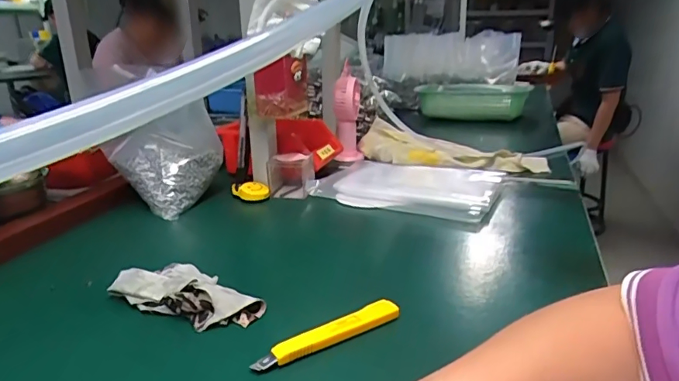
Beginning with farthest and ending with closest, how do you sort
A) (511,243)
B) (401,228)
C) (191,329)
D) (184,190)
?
1. (184,190)
2. (401,228)
3. (511,243)
4. (191,329)

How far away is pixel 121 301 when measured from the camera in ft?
1.492

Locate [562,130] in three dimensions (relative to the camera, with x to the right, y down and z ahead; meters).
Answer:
(0.963, -0.260, 2.115)

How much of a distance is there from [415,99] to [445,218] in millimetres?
926

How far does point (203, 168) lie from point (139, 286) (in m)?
0.271

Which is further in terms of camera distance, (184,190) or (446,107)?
(446,107)

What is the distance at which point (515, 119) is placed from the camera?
1.216 metres

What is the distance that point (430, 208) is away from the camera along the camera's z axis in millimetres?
638

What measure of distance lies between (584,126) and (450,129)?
1.081m

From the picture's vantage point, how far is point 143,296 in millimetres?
449

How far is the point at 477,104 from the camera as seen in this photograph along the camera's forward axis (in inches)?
48.20

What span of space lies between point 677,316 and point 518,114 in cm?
104.8

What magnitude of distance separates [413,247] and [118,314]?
304 mm

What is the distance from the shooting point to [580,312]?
0.306m

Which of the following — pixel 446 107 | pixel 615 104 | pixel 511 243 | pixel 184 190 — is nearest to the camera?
pixel 511 243

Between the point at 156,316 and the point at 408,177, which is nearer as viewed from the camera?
the point at 156,316

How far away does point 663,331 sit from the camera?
262 mm

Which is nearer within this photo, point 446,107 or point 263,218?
point 263,218

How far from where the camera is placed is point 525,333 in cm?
29.7

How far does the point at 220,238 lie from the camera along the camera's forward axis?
64.0 cm

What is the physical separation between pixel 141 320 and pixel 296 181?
0.345 metres

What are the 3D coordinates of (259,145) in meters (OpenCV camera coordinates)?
(-0.120, -0.066, 0.730)

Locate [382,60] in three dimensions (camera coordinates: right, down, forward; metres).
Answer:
(0.181, -0.545, 2.053)
